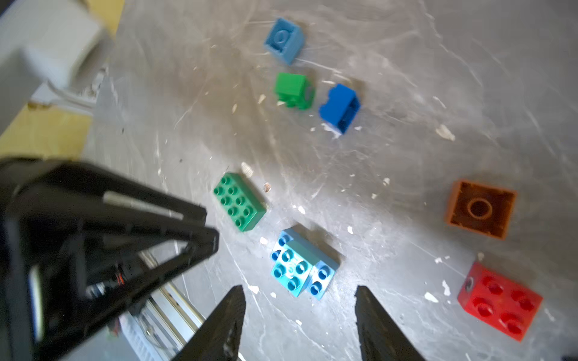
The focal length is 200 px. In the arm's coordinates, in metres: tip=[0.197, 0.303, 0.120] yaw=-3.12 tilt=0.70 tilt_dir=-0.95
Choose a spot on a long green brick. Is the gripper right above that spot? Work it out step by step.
Long green brick: pixel (241, 205)
Going straight down, the gripper lands at: (347, 249)
Error right in the image ≈ -0.112 m
Error up in the image ≈ 0.039 m
Image right, in the arm's axes = (cos(yaw), sin(yaw)) = (cos(-3.12), sin(-3.12)) = (-1.000, -0.022)
Image up, in the arm's axes = (-sin(yaw), cos(yaw)) = (0.022, -1.000)
Move = error right · image right + error up · image up = -0.112 · (-1.000, -0.022) + 0.039 · (0.022, -1.000) = (0.113, -0.037) m
New position = tip + move = (0.197, 0.303) + (0.113, -0.037) = (0.310, 0.266) m
Distance to move = √(0.113² + (-0.037)²) = 0.119 m
Lined up (within 0.02 m)? 0.119 ≥ 0.02, so no
